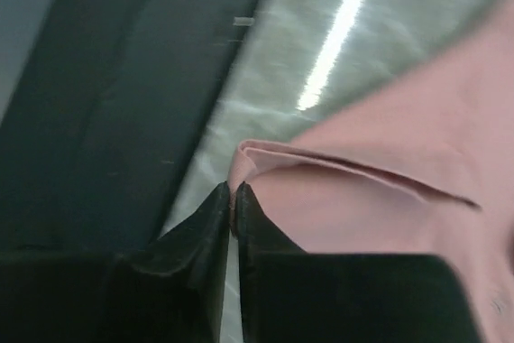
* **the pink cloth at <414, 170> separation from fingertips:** 155 mm
